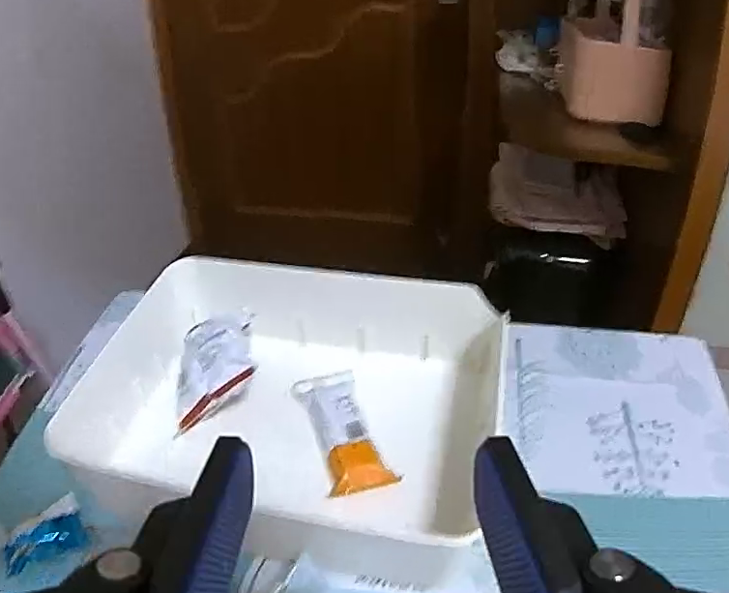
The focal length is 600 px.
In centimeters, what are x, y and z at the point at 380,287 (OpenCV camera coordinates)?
(1.4, -0.8, 52.0)

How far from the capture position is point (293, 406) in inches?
20.30

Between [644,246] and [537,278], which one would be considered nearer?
[644,246]

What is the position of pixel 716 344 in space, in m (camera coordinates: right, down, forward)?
(0.663, 0.091, 0.971)

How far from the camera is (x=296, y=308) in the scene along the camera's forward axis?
1.815 ft

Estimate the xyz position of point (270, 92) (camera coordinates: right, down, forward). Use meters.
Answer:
(-0.256, -0.554, 1.530)

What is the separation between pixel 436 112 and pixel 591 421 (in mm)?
1152

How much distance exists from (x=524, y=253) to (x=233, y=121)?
0.909 metres

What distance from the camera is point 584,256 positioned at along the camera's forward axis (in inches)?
46.34

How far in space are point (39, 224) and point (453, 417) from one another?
41.22 inches

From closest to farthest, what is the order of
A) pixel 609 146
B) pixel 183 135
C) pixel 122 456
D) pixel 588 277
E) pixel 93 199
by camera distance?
pixel 122 456 → pixel 609 146 → pixel 588 277 → pixel 93 199 → pixel 183 135

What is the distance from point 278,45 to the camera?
1.447 metres

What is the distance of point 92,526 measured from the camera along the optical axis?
0.409 metres

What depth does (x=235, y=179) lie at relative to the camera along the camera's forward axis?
5.640 feet

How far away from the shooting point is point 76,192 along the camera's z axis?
4.153 feet

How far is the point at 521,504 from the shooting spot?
9.3cm

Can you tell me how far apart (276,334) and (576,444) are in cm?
30.1

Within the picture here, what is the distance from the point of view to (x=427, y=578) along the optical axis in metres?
0.359

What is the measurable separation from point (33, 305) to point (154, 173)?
58.9 centimetres

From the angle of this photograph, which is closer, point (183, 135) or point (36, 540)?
point (36, 540)

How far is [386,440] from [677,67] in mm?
770

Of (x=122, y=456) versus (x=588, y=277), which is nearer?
(x=122, y=456)

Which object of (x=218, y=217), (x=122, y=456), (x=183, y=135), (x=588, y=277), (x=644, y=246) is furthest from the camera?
(x=218, y=217)
